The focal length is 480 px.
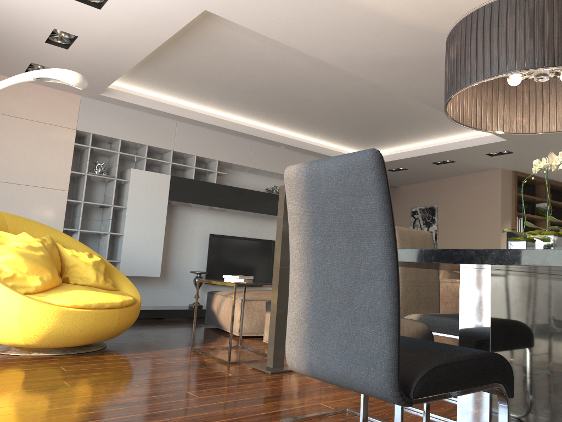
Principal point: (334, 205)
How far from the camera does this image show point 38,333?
3.09 metres

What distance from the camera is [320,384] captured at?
2.94 m

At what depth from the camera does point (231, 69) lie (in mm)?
4991

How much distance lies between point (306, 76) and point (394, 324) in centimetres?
433

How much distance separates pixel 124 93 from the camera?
18.4ft

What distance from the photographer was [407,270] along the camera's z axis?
2734mm

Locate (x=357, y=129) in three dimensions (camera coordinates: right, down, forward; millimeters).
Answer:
(324, -1082, 6809)

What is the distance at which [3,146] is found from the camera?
16.3 ft

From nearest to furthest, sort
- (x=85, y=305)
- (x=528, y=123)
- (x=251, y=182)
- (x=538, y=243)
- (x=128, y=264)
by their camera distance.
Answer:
(x=538, y=243)
(x=528, y=123)
(x=85, y=305)
(x=128, y=264)
(x=251, y=182)

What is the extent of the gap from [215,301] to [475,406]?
4021 millimetres

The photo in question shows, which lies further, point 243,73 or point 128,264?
point 128,264

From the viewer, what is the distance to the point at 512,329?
1664 mm

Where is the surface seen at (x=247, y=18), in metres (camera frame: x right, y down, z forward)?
(-0.64, -1.39, 3.58)

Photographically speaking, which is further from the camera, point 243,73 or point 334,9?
point 243,73

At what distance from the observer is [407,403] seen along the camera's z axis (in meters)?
1.06

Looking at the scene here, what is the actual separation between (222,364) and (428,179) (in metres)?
6.43

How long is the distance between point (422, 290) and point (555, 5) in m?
1.65

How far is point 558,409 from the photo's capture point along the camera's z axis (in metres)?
1.85

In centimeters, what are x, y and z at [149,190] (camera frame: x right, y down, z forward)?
(-228, -19, 594)

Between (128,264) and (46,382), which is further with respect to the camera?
(128,264)

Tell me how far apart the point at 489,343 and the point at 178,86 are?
195 inches

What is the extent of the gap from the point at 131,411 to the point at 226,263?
15.4ft

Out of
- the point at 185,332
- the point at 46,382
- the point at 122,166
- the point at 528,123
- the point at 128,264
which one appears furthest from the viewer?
the point at 122,166
